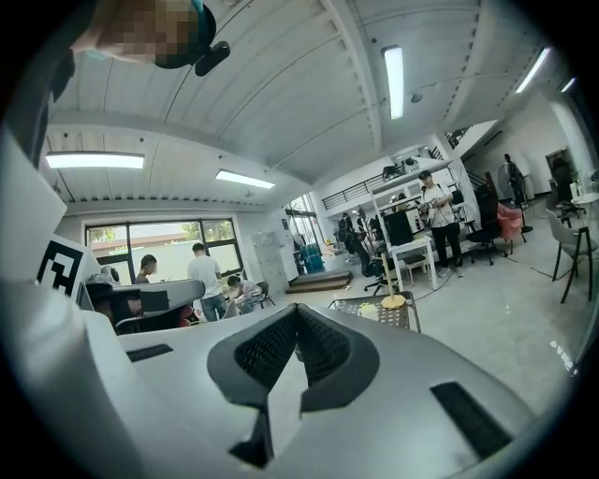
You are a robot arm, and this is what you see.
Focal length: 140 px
Q1. Measure how much further back point (328, 192) is relative to point (259, 149). Give it in meters. Roughly is fine.
A1. 4.4

Q2. Judge whether point (326, 301) lies more than 5 metres away from the camera. True or false?
A2. false

Q3. From point (353, 298), how far is point (328, 192)? Give it in meters. Roughly is fine.
A3. 6.1

Q4. Point (378, 254): how much farther than point (400, 216)? Give it in meters. Roughly is fine.
A4. 0.7

